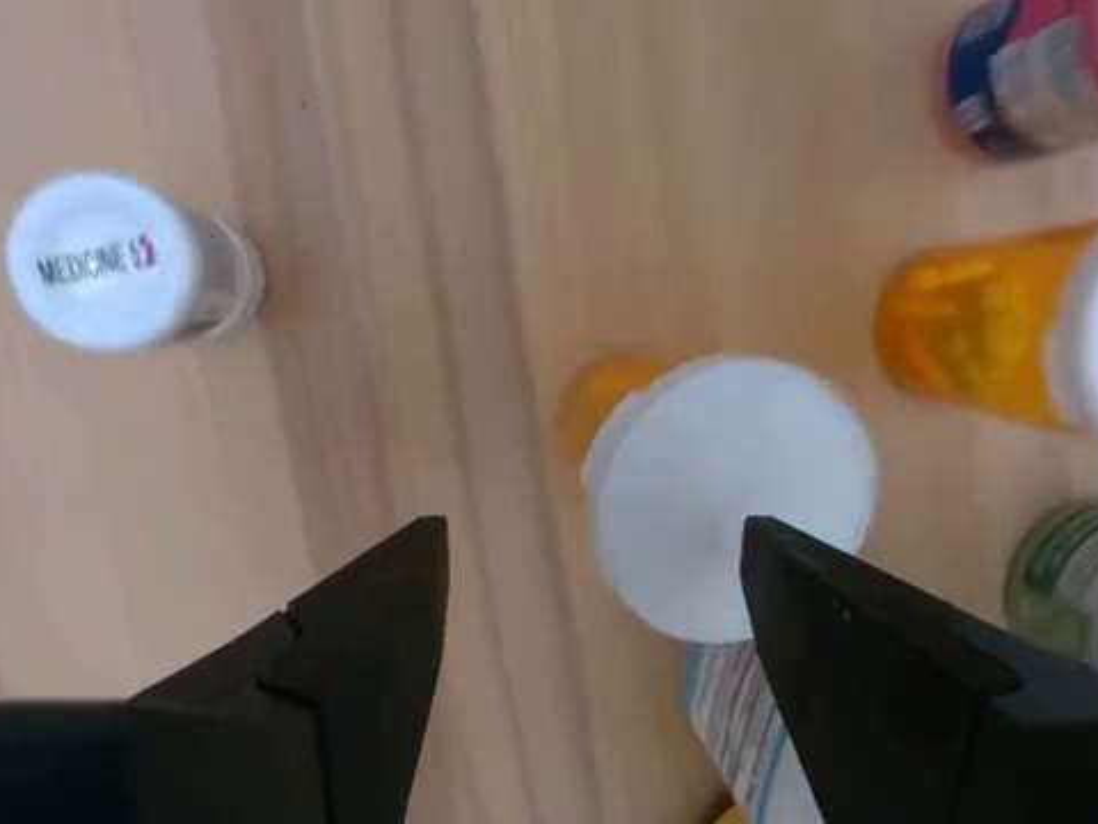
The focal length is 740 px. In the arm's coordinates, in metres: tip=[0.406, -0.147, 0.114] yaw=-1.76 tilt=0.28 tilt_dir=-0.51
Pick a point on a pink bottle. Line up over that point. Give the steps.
Pink bottle: pixel (1076, 72)
Where the gripper would land: (605, 539)
Error right in the image ≈ 0.093 m
Error up in the image ≈ 0.081 m
Image right, in the arm's axes = (cos(yaw), sin(yaw)) = (cos(-1.76), sin(-1.76)) = (-0.188, -0.982)
Image up, in the arm's axes = (-sin(yaw), cos(yaw)) = (0.982, -0.188)
Move = error right × image right + error up × image up = 0.093 × (-0.188, -0.982) + 0.081 × (0.982, -0.188) = (0.062, -0.107) m
New position = tip + move = (0.406, -0.147) + (0.062, -0.107) = (0.468, -0.254) m
Distance to move = √(0.062² + (-0.107)²) = 0.124 m
Lined up already (within 0.02 m)? 0.124 ≥ 0.02, so no
